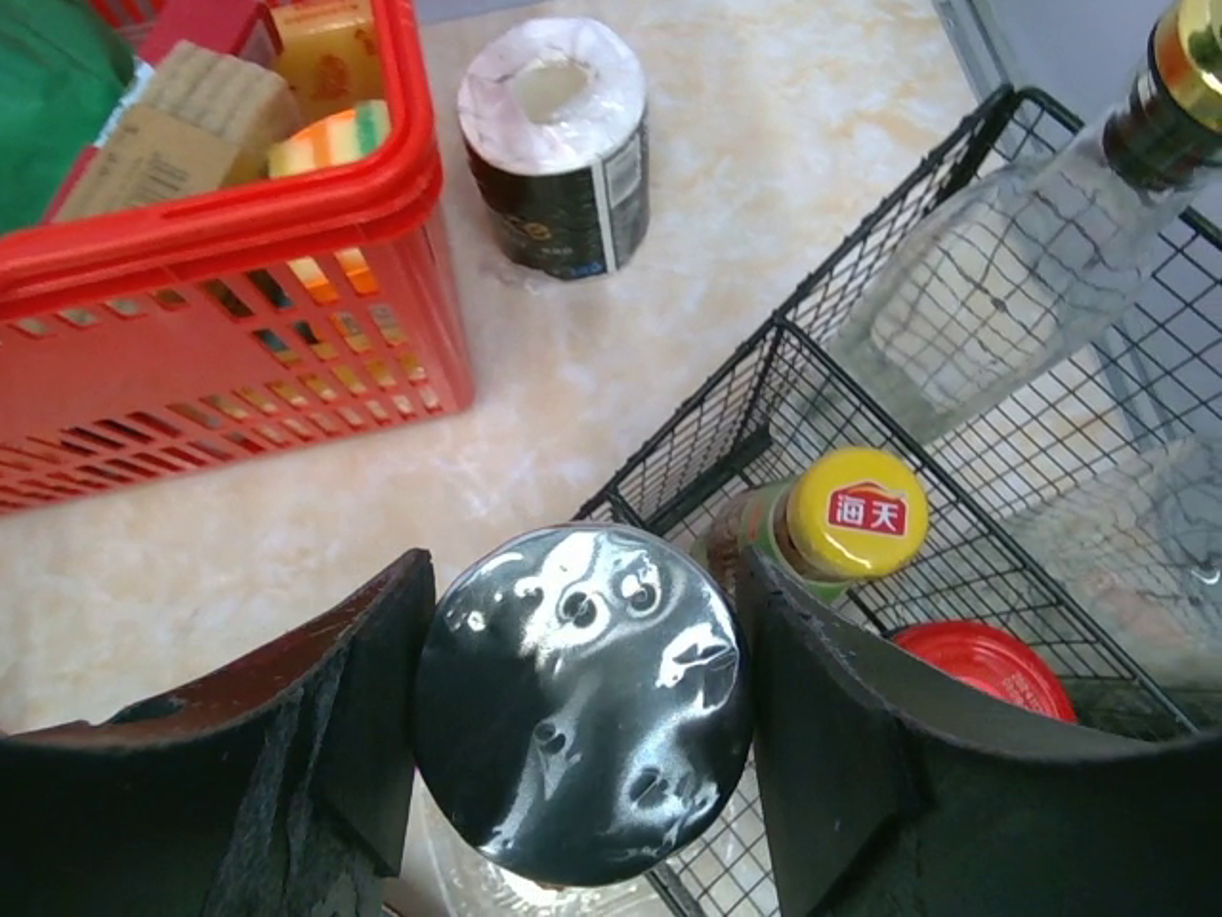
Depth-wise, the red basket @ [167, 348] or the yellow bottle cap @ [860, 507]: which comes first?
The yellow bottle cap.
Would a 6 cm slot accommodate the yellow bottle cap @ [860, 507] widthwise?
Yes.
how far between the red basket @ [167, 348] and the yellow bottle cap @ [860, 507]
25.0 cm.
